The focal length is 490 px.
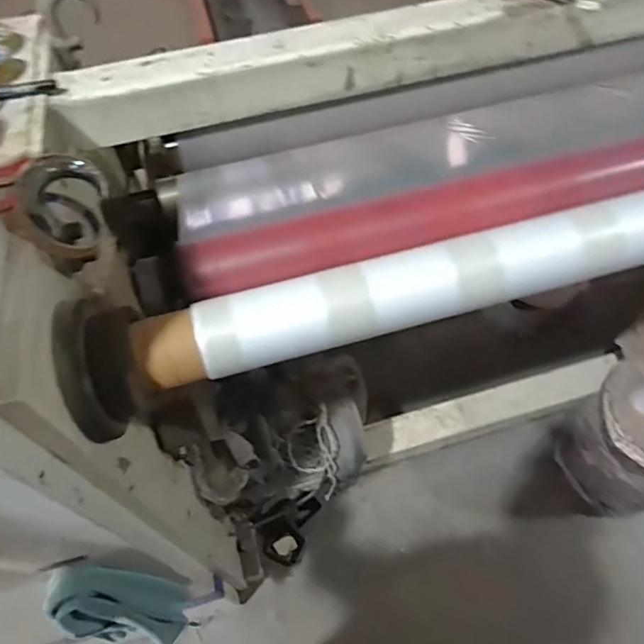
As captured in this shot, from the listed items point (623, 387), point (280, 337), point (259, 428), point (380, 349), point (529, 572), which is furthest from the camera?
point (380, 349)

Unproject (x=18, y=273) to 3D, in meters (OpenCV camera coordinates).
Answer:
(-0.288, -0.046, 0.456)

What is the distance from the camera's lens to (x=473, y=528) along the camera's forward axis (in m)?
1.39

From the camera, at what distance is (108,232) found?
0.79 m

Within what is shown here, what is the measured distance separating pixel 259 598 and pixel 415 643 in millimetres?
428

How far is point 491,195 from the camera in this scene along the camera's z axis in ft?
2.02

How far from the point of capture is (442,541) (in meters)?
1.39

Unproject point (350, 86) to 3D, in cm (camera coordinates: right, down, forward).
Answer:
(4.1, -35.0, 72.8)

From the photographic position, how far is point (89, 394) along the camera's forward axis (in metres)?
0.48

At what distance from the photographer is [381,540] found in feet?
4.76

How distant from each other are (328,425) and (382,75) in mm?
677

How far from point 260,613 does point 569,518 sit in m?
0.90

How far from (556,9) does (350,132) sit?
1.790 ft

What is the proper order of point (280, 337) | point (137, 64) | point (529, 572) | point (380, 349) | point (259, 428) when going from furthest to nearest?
1. point (380, 349)
2. point (529, 572)
3. point (259, 428)
4. point (137, 64)
5. point (280, 337)

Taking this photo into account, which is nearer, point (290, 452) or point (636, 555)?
point (290, 452)

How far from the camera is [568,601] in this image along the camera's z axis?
1.34 meters

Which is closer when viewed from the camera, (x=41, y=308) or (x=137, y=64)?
(x=41, y=308)

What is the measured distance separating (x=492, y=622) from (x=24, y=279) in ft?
4.44

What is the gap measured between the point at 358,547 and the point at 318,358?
582 mm

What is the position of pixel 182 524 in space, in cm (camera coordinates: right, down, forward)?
(-23.1, 33.5, 80.3)

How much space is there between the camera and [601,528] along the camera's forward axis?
139.2cm

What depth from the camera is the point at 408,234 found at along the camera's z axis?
58.4 centimetres

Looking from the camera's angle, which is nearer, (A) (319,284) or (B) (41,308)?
(B) (41,308)
